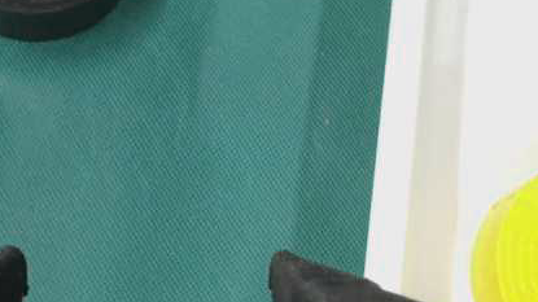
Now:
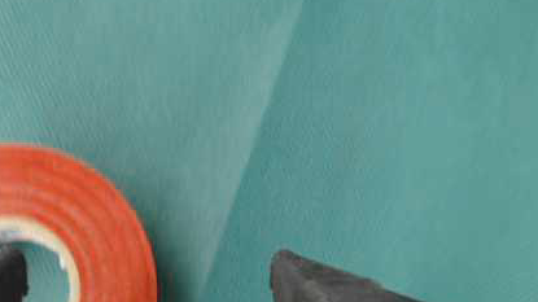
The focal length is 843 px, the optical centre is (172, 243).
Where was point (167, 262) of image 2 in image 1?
out of view
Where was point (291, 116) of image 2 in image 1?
out of view
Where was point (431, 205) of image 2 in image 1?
[97, 288]
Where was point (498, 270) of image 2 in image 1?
out of view
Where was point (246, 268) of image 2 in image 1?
out of view
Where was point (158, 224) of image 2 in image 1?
out of view
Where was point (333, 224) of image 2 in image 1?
out of view
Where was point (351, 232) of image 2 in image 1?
out of view
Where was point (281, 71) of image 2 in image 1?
out of view
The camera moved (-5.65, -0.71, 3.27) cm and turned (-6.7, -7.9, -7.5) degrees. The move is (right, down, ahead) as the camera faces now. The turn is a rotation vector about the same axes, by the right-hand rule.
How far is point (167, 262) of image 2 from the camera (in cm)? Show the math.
Same point in image 1: out of view, so can't triangulate
Estimated depth ~ 22.4 cm
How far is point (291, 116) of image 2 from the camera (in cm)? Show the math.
Same point in image 1: out of view, so can't triangulate
Estimated depth ~ 23.1 cm
